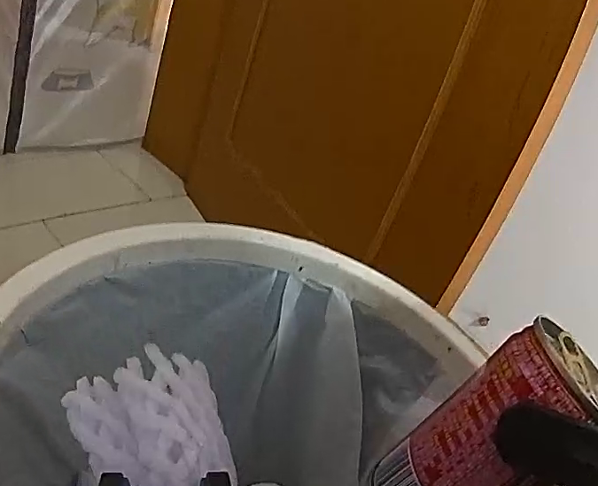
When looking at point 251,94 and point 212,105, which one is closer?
point 251,94

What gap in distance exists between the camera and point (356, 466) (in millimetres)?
281

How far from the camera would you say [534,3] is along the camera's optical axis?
560 millimetres

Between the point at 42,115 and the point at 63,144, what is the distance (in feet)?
0.384

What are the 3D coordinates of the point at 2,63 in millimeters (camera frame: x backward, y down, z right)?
(-1085, -450, -651)

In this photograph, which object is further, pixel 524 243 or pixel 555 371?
pixel 524 243

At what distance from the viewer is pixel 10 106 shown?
1168 mm

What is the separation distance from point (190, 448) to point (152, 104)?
1437 millimetres

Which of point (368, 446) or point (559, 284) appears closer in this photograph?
point (368, 446)

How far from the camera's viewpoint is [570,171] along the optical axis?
0.931 m

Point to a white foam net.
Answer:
(159, 436)

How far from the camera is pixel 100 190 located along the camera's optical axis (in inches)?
49.62

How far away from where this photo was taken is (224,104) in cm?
118.6

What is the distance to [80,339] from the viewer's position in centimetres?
22.0

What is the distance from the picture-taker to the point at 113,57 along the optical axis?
4.262ft

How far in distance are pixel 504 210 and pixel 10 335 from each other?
59.9 centimetres

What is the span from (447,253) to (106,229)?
2.484ft

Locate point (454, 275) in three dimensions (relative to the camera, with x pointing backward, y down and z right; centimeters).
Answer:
(-68.6, 3.6, 20.2)
